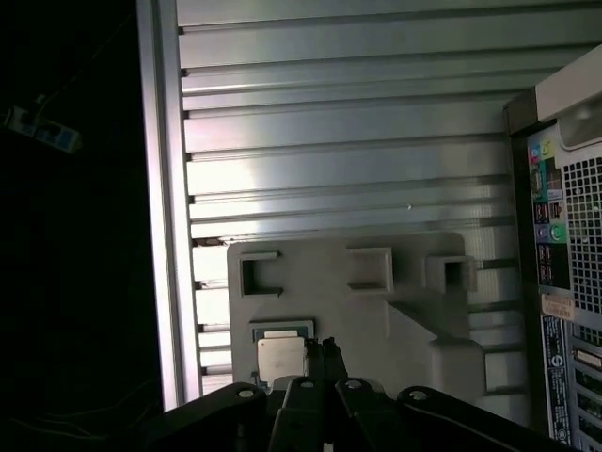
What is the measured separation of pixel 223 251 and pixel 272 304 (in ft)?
0.217

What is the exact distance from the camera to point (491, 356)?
0.345 metres

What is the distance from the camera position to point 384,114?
1.135 feet

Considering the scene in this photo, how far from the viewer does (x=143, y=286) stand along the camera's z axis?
1.163 m

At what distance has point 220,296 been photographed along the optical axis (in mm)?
345

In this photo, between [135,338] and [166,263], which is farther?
[135,338]

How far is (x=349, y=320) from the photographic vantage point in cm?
33.9

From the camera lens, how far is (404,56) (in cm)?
34.6

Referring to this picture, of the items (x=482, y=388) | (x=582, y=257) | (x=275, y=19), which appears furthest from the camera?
(x=275, y=19)

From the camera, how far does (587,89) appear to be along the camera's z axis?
24.3cm

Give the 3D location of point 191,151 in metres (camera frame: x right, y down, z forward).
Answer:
(-0.100, -0.076, 0.346)

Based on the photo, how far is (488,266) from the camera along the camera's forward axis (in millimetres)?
346

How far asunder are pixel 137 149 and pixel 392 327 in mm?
1080

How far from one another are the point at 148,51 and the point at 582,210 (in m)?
0.390

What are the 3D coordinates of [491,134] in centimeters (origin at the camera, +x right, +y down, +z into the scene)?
(18.0, -9.2, 34.6)

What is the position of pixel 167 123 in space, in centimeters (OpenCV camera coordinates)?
(-12.4, -10.3, 35.2)

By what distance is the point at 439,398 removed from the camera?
10.6 cm

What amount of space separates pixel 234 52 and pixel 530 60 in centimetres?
27.8

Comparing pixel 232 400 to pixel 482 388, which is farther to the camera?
pixel 482 388

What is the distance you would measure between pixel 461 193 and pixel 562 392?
198 mm

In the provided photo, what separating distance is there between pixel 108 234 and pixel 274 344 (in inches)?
40.14

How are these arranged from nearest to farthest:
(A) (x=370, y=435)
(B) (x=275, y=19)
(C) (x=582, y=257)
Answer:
(A) (x=370, y=435)
(C) (x=582, y=257)
(B) (x=275, y=19)

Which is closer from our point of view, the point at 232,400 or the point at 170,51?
the point at 232,400
